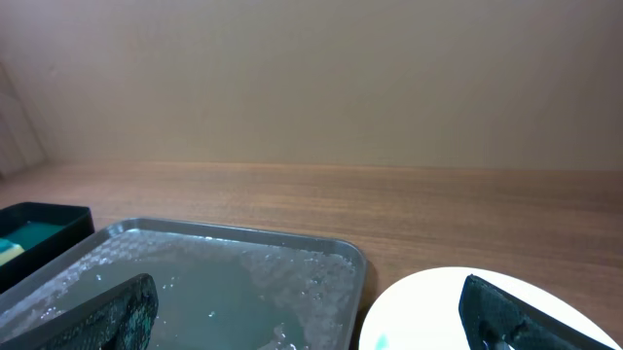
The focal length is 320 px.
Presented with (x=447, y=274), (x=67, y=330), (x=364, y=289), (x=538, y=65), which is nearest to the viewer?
(x=67, y=330)

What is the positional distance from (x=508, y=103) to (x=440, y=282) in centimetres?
35.7

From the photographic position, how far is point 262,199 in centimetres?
54.2

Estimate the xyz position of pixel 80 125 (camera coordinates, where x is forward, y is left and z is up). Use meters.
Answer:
(0.809, 0.590, 0.124)

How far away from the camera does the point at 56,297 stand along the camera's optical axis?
37.2cm

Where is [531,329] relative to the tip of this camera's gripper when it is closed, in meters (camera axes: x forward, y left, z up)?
(-0.029, -0.047, 0.002)

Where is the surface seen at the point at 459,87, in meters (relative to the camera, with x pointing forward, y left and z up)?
(0.514, -0.248, 0.141)

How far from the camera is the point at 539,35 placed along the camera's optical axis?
1.488ft

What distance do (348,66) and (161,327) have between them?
0.468 meters

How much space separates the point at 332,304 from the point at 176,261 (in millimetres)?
218

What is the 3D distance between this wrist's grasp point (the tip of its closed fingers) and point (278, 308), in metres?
0.252

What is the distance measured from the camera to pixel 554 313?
25.9 cm

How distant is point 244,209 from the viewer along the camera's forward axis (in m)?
0.521

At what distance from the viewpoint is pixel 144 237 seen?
1.536 feet

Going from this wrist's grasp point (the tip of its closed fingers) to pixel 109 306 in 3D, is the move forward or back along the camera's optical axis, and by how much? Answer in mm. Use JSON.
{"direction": "back", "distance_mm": 22}

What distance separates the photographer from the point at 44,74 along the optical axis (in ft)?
2.511

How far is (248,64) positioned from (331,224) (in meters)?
0.350

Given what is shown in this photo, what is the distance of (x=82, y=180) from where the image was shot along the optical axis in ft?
2.371

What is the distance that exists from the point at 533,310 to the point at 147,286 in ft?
0.325

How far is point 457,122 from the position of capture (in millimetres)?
539

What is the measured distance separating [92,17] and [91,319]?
2.615 ft

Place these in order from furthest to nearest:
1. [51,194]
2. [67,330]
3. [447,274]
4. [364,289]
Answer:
[51,194], [364,289], [447,274], [67,330]

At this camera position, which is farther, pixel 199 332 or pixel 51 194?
pixel 51 194

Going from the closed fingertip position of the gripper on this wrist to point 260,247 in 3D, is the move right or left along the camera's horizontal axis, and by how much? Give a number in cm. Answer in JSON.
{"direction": "left", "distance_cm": 6.3}

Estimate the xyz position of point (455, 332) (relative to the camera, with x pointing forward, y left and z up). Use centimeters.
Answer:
(27.3, -12.8, -13.9)

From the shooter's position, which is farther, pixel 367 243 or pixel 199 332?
pixel 367 243

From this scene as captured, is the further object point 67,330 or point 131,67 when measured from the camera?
point 131,67
